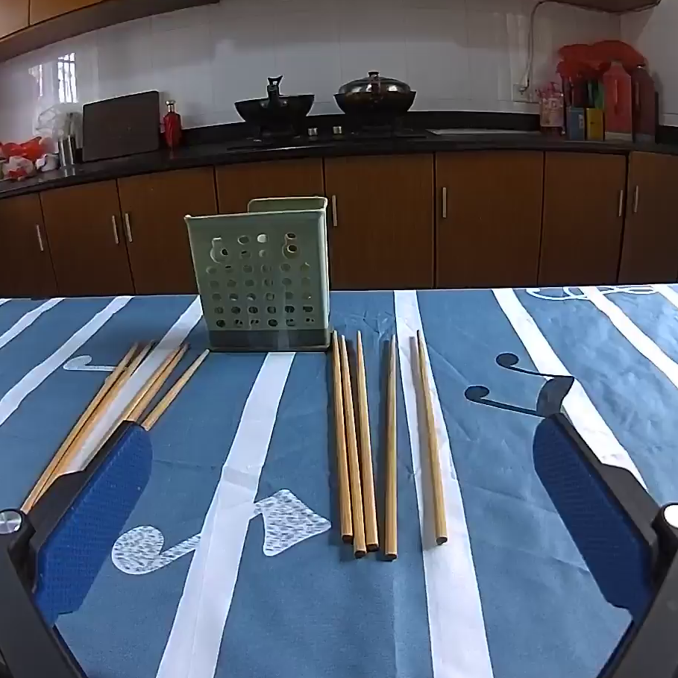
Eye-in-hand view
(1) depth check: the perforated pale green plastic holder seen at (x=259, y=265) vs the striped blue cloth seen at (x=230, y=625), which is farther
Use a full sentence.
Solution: When the perforated pale green plastic holder seen at (x=259, y=265) and the striped blue cloth seen at (x=230, y=625) are compared by camera distance, the farther is the perforated pale green plastic holder.
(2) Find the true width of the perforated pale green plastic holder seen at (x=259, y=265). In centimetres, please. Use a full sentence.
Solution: The perforated pale green plastic holder seen at (x=259, y=265) measures 13 centimetres across.
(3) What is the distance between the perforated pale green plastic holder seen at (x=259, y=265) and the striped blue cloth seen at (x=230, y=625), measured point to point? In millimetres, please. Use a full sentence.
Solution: From the perforated pale green plastic holder seen at (x=259, y=265) to the striped blue cloth seen at (x=230, y=625) it is 307 millimetres.
